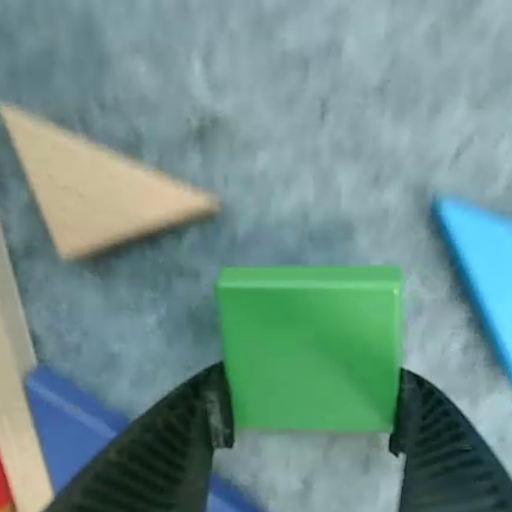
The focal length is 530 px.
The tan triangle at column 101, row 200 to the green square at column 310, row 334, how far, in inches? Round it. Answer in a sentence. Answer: Between the tan triangle at column 101, row 200 and the green square at column 310, row 334, the distance is 2 inches.
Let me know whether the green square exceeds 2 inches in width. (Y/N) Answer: N
